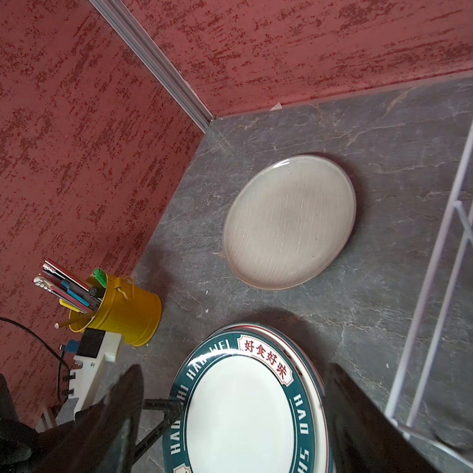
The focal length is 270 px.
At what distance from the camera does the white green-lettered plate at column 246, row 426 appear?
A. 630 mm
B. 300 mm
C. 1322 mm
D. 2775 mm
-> B
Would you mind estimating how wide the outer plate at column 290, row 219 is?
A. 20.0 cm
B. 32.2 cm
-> A
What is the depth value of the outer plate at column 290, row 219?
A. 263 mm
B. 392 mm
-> B
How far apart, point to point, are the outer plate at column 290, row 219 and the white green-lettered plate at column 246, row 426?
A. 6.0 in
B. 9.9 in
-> B
